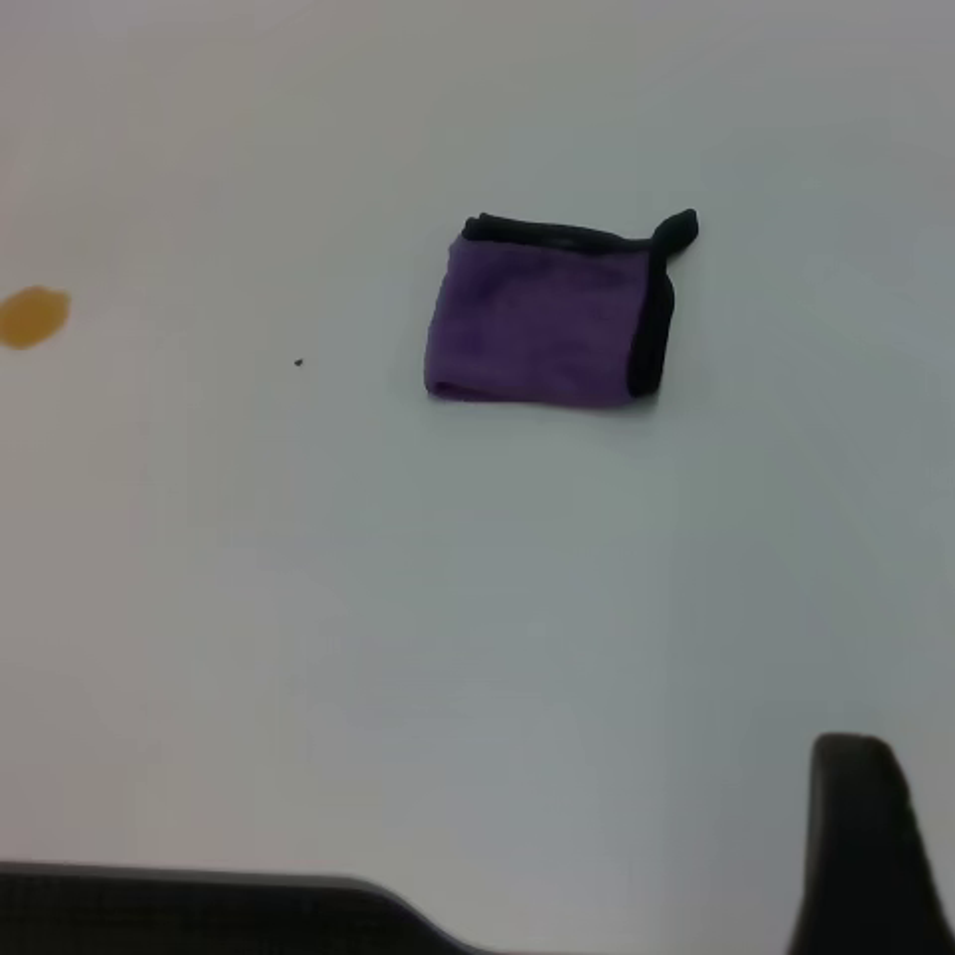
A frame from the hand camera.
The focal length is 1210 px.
Prompt: If you cropped inward from the left edge of this photo, which would be cut off first, the stain @ (34, 313) or the rag @ (544, 317)?
Response: the stain

Prompt: If we cropped this photo down to only its left half, would the stain @ (34, 313) still be in it?
Response: yes

Prompt: If the arms must not cross, with one working from the image's left and the other from its right, which object goes to the left arm, the dark strip @ (199, 904) or the rag @ (544, 317)?
Response: the dark strip

